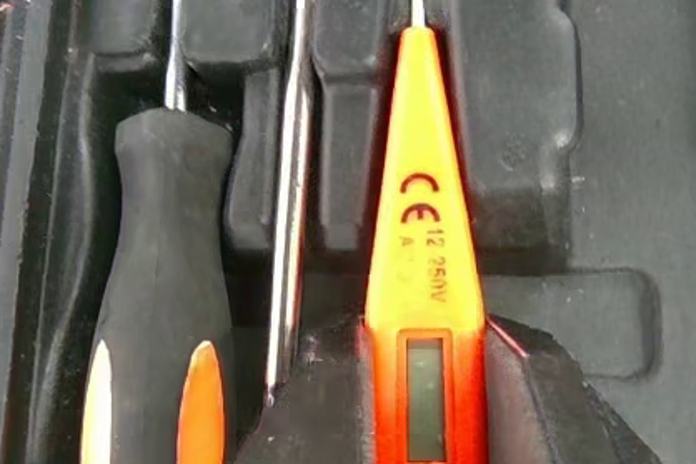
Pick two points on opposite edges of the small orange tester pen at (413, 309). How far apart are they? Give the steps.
Physical size ~ 1.6 cm
Edge pixels: (365, 310), (483, 308)
Apparent size = sqrt((483 - 365)**2 + (310 - 308)**2) = 118 px
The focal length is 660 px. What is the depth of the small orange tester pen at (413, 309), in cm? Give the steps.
Distance from the camera = focal length * physical size / apparent size = 660 * 1.6 / 118 = 8.9 cm
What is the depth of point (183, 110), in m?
0.112
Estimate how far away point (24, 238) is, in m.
0.103
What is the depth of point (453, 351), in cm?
8.9
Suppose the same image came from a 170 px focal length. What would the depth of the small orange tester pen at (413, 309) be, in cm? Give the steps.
Distance from the camera = focal length * physical size / apparent size = 170 * 1.6 / 118 = 2.3 cm
